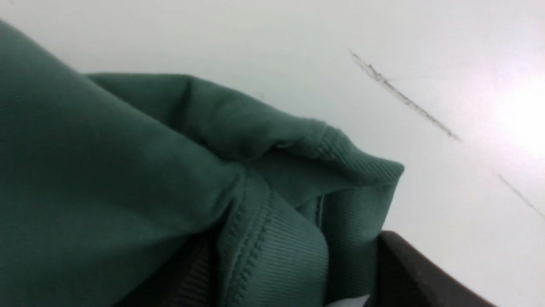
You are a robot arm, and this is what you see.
What depth would a depth sensor at the camera report for the surface at (346, 243), in cm? 11.2 centimeters
How far do you reckon the ribbed neckband @ (280, 256) is from the surface at (324, 131), in cm? 3.7 centimeters
Camera distance of the ribbed neckband @ (280, 256), in cm? 10.3 centimeters
Find out if the surface at (147, 269) is farther than 5.6 centimeters from the camera
Write 1 for yes and 0 for no. 1
Give the depth of the surface at (262, 263) relative to the camera. (in cm) 10.0 centimeters
